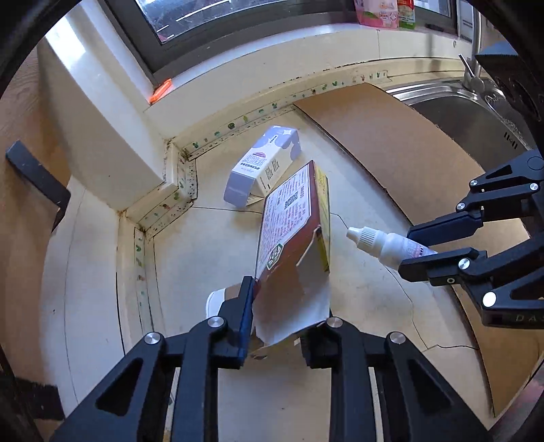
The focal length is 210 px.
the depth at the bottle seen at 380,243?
12.7 centimetres
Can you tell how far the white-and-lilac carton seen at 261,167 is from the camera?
20.5 centimetres
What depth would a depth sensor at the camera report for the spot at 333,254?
18.0 centimetres
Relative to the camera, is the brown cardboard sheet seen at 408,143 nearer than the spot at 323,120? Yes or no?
yes
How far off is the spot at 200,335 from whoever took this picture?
6.8 centimetres
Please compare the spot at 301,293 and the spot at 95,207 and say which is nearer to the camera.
the spot at 301,293
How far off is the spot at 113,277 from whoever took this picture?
18.3 centimetres
